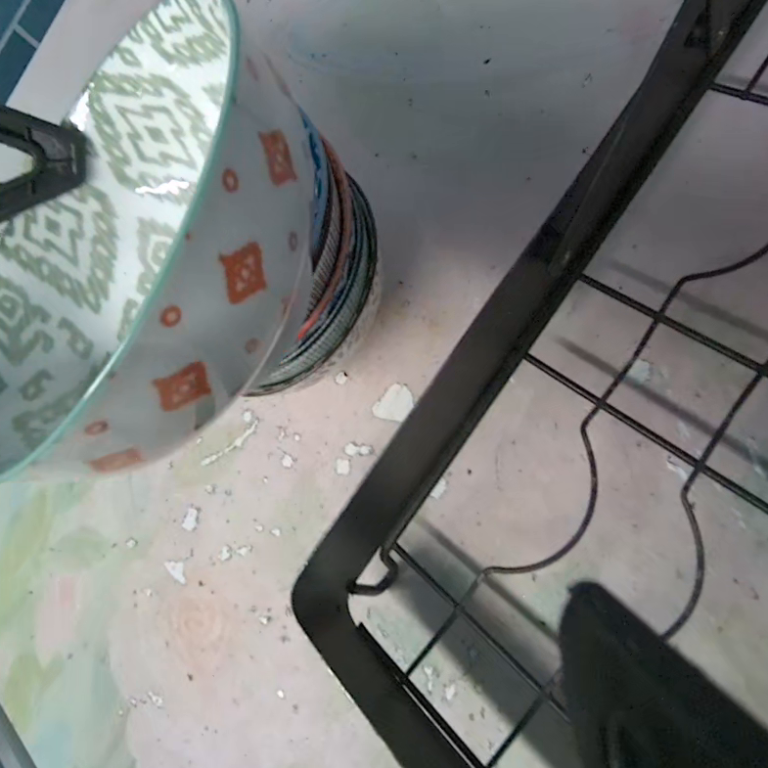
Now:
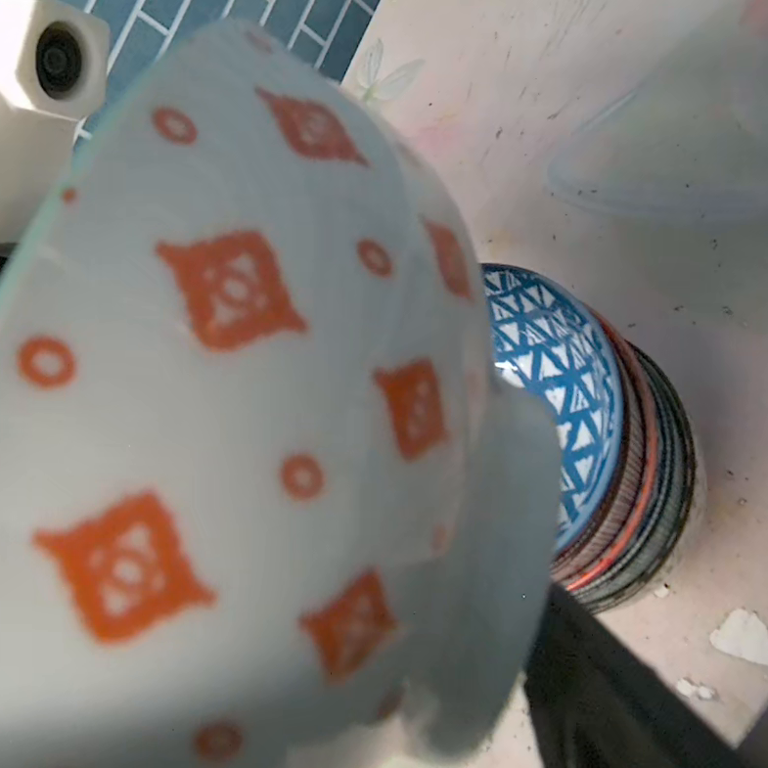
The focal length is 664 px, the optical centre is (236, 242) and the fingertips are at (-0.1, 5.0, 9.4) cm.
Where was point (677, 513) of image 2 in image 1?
[359, 296]
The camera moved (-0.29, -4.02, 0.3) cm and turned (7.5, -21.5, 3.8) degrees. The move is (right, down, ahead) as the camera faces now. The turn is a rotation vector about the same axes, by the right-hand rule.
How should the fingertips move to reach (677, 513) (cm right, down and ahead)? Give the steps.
In image 1: (359, 296)
Lens distortion: small, but non-square pixels can throw off triangulation
Estimated depth ≈ 23.3 cm
Right of the camera ≈ 15.5 cm
Down from the camera ≈ 8.8 cm
Offset = (right, down, depth) - fingertips = (15.5, 8.8, 23.3) - (-0.1, 5.0, 9.4) = (15.6, 3.8, 13.9) cm
Between the fingers? no
